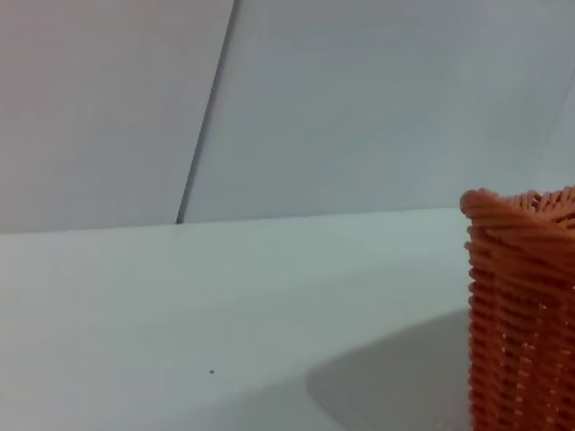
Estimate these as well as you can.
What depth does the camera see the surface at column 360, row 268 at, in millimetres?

Roughly 507 mm from the viewpoint.

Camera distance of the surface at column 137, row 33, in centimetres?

Around 41 cm.

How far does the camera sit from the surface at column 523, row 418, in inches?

Somewhere near 12 in.

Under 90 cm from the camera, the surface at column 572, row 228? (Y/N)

Y

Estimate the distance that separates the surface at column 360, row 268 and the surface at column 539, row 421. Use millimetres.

About 217 mm apart.

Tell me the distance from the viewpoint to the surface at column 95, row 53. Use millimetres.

I'd say 397 mm.

